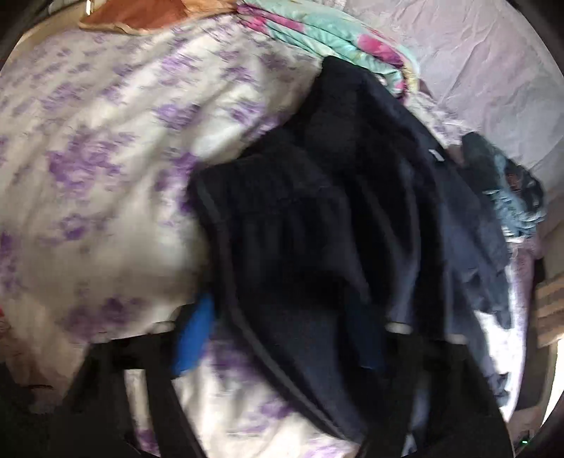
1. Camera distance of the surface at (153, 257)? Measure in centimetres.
10.1 cm or so.
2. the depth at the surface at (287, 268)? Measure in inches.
Its depth is about 4.4 in.
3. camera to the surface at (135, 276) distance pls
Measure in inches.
I'd say 3.6 in.
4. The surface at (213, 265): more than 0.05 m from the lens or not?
yes
